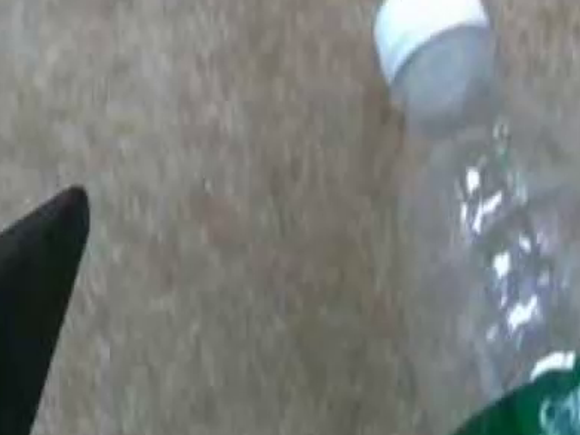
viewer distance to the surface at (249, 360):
20 cm.
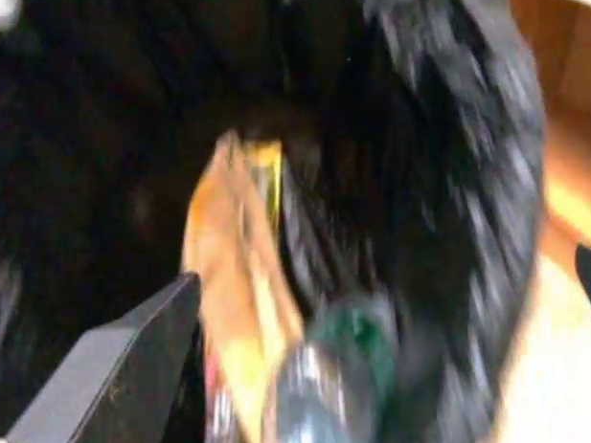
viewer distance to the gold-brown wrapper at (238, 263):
34 cm.
